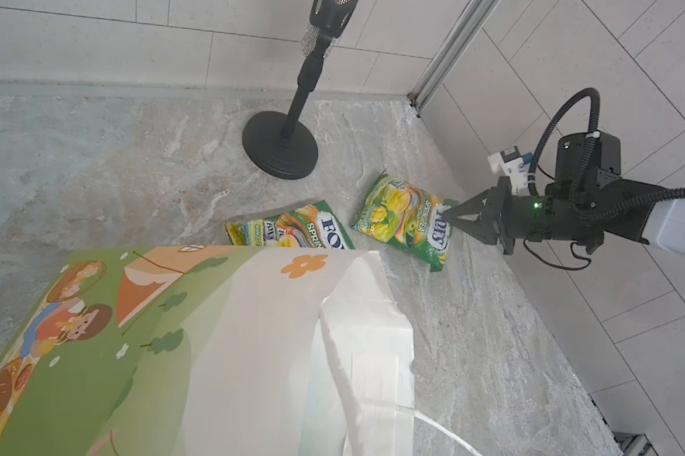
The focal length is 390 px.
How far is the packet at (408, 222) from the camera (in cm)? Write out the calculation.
Real span ≈ 14.5 cm
Edge pixels: (363, 203), (449, 239)
Span in the image = √((449 - 363)² + (239 - 203)²) = 93 px
Depth = focal length × real span / span in the image = 390 × 14.5 / 93 = 60.8 cm
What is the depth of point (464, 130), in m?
0.80
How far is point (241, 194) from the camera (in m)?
0.51
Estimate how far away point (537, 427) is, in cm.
54.8
